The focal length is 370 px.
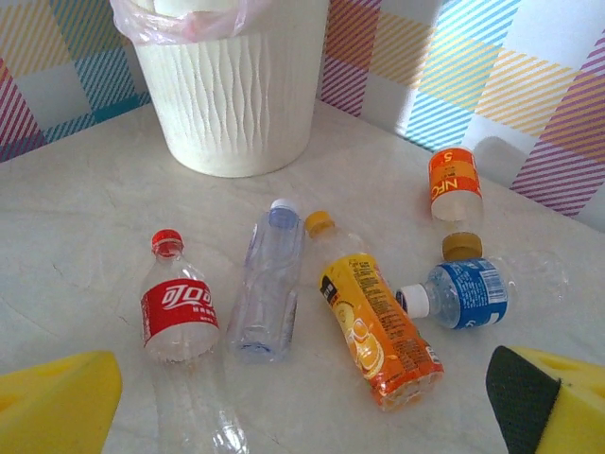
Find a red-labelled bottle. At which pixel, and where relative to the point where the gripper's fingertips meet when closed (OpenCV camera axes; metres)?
(180, 307), offset (-0.098, 0.030, 0.211)

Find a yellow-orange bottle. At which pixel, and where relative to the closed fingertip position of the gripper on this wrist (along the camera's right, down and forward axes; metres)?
(379, 325), offset (0.065, 0.044, 0.208)

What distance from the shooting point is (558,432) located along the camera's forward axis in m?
0.07

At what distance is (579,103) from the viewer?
0.42m

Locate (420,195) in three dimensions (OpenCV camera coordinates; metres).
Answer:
(0.166, -0.045, 0.503)

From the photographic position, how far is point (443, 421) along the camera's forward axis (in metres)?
0.31

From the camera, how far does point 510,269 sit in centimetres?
34.5

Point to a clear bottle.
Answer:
(269, 285)

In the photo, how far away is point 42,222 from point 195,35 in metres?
0.29

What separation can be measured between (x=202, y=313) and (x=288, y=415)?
11.1cm

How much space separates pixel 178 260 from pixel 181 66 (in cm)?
20.4

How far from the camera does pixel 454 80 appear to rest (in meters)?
0.50

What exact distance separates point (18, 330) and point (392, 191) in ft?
1.48

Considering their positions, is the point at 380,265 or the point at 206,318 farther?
the point at 380,265

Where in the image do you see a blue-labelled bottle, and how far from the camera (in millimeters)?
(463,294), 328 millimeters

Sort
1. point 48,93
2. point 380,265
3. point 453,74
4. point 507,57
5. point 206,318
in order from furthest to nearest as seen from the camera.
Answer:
point 48,93 > point 453,74 > point 507,57 > point 380,265 > point 206,318

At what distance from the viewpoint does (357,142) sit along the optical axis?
22.99 inches

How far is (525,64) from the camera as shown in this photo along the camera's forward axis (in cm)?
43.8

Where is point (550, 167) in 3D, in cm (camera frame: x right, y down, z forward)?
(32.8, -7.8, 47.8)

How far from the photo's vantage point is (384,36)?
536mm

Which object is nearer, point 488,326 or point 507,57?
point 488,326
